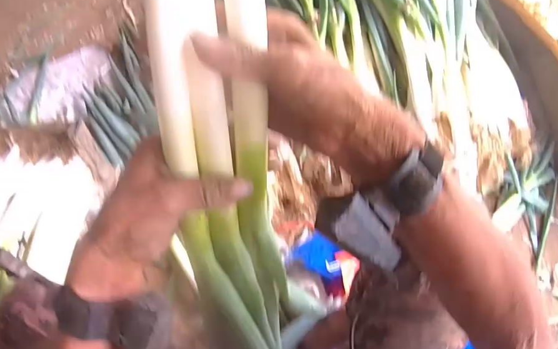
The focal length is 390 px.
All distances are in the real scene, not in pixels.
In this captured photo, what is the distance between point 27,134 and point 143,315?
0.66 meters

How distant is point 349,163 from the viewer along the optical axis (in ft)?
0.86

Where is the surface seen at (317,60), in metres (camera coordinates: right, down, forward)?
(0.025, -0.068, 0.226)

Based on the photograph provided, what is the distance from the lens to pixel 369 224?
0.26 m

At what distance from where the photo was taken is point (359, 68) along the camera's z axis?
2.964ft

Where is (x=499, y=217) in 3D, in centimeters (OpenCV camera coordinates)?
(66.3, 10.5, 99.9)

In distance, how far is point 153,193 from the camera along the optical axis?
0.25 metres

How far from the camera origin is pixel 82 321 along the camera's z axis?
247 millimetres

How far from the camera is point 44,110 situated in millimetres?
1207

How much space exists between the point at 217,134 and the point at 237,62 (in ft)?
0.22

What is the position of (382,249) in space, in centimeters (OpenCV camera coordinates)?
(7.5, 5.1, 26.4)

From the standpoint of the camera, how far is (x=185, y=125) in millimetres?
253

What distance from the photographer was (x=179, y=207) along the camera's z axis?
258 mm

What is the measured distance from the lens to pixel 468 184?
87.5 cm
